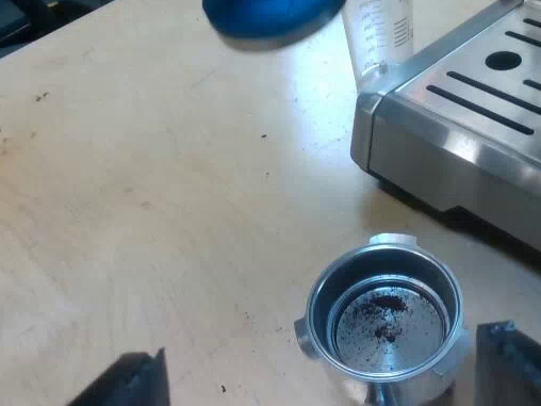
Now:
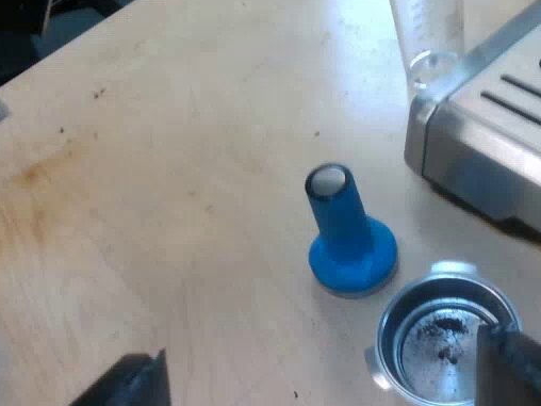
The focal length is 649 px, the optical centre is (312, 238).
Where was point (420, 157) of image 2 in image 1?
[365, 149]
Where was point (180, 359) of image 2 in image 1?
[100, 354]
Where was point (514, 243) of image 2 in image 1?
[460, 240]
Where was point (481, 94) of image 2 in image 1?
[427, 88]
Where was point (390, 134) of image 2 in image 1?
[338, 138]
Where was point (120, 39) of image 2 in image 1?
[69, 48]
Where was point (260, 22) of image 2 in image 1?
[213, 36]
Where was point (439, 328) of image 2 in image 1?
[377, 307]
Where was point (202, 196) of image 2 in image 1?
[140, 193]
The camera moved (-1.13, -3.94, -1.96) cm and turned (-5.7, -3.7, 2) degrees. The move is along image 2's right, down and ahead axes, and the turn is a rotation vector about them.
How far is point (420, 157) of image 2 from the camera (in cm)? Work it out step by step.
Match in image 1: (365, 149)
Lens distortion: small
Without the rotation = (365, 149) rotated by (5.7, 3.7, -2) degrees = (405, 79)
Disparity in y = 79 − 157 = -78 px
Pixels from centre = 79 − 238 = -159 px
Depth = (focal length × move down − pixels from centre × move ahead) / disparity = (649 × (-3.94) − (-159) × (-1.96)) / (-78) = (-2557.06 − 311.64) / (-78) = -2868.7 / (-78) = 36.8 cm
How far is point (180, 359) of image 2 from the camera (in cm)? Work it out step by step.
Match in image 1: (100, 354)
Lens distortion: small
Without the rotation = (100, 354) rotated by (5.7, 3.7, -2) degrees = (151, 293)
Disparity in y = 293 − 359 = -66 px
Pixels from centre = 293 − 238 = 55 px
Depth = (focal length × move down − pixels from centre × move ahead) / disparity = (649 × (-3.94) − 55 × (-1.96)) / (-66) = (-2557.06 − (-107.8)) / (-66) = -2449.26 / (-66) = 37.1 cm
